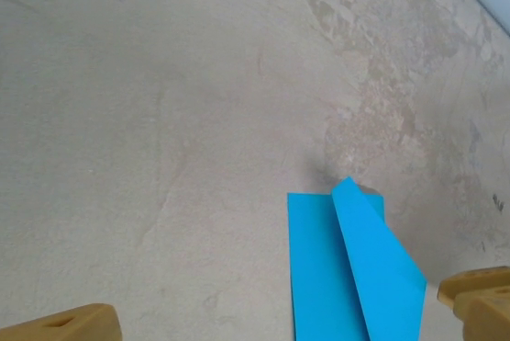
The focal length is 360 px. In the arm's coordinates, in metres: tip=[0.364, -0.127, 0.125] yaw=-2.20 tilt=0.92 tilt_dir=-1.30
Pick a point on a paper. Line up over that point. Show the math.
Paper: at (357, 284)
Going straight down, the gripper lands at: (149, 290)
Offset right in the picture ≈ 0.135 m
Offset up in the picture ≈ 0.000 m
Picture right, in the arm's axes = (cos(yaw), sin(yaw)) = (cos(-2.20), sin(-2.20)) = (-0.589, -0.808)
Picture up, in the arm's axes = (-sin(yaw), cos(yaw)) = (0.808, -0.589)
Move = offset right * picture right + offset up * picture up = 0.135 * (-0.589, -0.808) + 0.000 * (0.808, -0.589) = (-0.080, -0.109) m
Target = tip + move = (0.364, -0.127) + (-0.080, -0.109) = (0.284, -0.236) m
Distance to move = sqrt((-0.080)^2 + (-0.109)^2) = 0.135 m
Lined up before moving (within 0.02 m)? 0.135 >= 0.02, so no
